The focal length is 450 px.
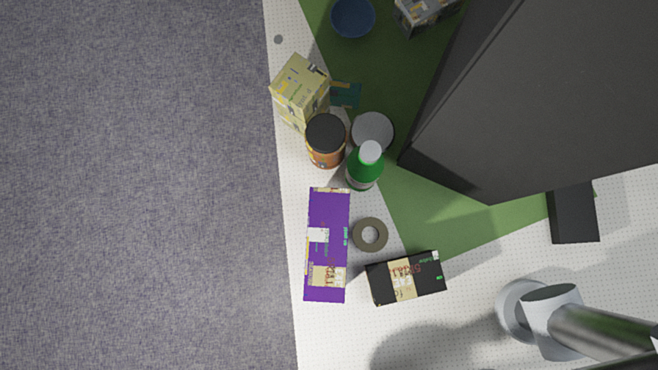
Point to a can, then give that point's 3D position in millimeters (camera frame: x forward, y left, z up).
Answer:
(372, 130), at (827, -81, 101)

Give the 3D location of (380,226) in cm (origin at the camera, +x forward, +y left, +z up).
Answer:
(82.0, -9.4, -7.6)

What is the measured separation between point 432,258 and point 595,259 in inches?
12.88

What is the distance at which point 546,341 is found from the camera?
2.193 ft

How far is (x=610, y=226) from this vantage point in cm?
83.5

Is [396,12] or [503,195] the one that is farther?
[396,12]

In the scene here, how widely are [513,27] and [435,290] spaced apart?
1.722ft

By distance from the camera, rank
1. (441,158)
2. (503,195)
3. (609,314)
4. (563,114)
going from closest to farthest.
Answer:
(563,114)
(609,314)
(441,158)
(503,195)

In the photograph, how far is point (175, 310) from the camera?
1.591 meters

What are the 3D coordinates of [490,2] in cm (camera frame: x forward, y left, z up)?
(44.2, -15.9, 18.0)

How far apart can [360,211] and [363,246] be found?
6.9 centimetres

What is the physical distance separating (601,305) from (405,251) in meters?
0.368

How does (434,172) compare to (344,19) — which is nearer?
(434,172)

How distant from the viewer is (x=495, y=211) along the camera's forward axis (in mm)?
840

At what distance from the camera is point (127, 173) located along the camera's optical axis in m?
1.660

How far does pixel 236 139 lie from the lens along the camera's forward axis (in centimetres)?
167.4

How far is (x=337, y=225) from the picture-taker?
0.624m

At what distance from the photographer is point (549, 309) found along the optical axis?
0.660 metres

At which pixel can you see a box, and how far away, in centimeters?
(573, 214), 80.4 centimeters
